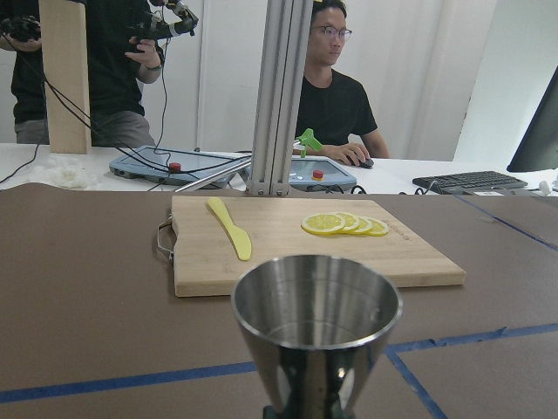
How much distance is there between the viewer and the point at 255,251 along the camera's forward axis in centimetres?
45.5

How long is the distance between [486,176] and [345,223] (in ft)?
3.50

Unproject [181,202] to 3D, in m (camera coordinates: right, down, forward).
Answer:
(-0.136, -0.012, 0.563)

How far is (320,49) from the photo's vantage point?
163.4 cm

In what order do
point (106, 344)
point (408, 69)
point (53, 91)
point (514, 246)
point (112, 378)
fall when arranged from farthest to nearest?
point (408, 69) → point (53, 91) → point (514, 246) → point (106, 344) → point (112, 378)

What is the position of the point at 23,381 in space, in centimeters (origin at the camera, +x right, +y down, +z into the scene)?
(-17.6, 11.7, 27.7)

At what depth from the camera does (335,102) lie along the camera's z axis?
174.0 cm

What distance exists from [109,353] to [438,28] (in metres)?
2.67

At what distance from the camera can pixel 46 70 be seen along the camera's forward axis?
3.458ft

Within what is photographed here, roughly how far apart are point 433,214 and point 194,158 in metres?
0.67

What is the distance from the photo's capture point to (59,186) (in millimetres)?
882

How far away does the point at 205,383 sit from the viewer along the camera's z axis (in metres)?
0.29

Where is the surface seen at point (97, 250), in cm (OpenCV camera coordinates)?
(-20.3, 4.4, 45.2)

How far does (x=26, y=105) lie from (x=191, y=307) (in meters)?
1.29

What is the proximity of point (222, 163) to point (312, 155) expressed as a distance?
370 millimetres

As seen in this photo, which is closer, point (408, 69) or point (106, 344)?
point (106, 344)

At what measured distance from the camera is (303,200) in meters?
0.64

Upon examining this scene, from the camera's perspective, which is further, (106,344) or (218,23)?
(218,23)

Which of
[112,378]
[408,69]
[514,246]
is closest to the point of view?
[112,378]

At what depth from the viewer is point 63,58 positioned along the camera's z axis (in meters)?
1.06

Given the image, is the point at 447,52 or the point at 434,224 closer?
the point at 434,224

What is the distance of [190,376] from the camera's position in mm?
300

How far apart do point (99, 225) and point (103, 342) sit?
0.23 meters
